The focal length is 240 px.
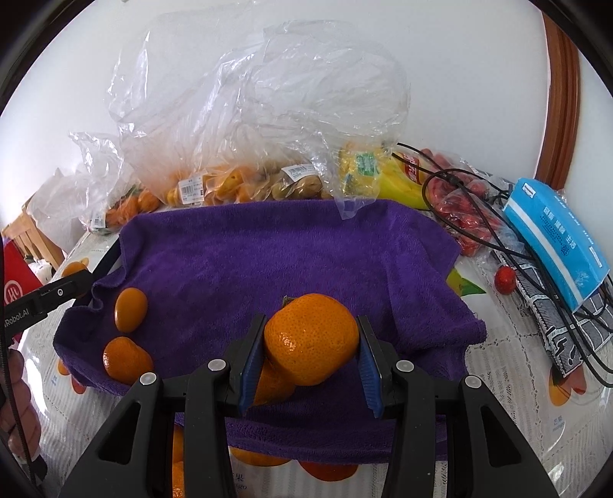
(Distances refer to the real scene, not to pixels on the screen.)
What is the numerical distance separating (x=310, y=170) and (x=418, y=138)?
0.698 feet

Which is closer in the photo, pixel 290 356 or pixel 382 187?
pixel 290 356

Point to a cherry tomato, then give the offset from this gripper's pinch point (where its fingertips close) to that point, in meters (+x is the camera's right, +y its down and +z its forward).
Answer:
[505, 279], offset (0.182, -0.019, 0.037)

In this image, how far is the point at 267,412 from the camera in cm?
12.3

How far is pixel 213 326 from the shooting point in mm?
170

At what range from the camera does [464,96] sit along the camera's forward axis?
10.14 inches

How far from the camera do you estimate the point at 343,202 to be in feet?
0.65

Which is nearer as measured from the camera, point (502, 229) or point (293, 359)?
point (293, 359)

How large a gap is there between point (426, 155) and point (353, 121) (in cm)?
17.2

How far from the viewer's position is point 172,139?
0.21 m

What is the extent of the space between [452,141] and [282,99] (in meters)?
0.31

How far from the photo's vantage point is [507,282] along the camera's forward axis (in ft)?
0.54

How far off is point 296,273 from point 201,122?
0.645ft

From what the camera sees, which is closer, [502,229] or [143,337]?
[143,337]

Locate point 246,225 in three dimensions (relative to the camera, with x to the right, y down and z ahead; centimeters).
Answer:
(-7.0, -3.8, 24.7)

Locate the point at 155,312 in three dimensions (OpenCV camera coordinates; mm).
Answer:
(-144, 48, 181)

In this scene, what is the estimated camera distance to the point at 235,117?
0.21m

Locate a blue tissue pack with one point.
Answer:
(556, 245)

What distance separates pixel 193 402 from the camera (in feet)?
0.18

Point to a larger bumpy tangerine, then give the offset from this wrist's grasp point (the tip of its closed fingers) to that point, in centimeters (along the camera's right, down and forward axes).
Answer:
(312, 339), offset (0.0, -0.5, -3.7)
